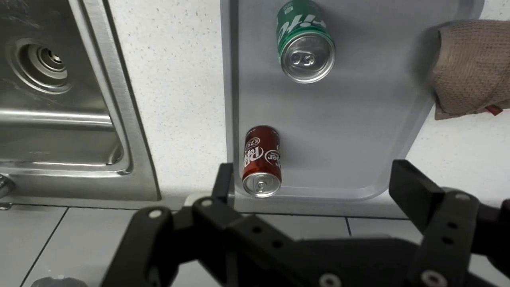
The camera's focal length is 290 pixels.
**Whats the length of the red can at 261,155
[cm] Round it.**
Roughly 11 cm

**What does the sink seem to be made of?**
The sink seems to be made of stainless steel.

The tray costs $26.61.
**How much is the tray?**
The tray costs $26.61.

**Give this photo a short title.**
Soda Cans on a Tray by a Sink

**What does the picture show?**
A wrist or gripper camera looks down at a green can and a dark red can lying on a gray tray, with a sink on the left and a brown cloth on the right.

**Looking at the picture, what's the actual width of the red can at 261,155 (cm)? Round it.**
Roughly 5 cm

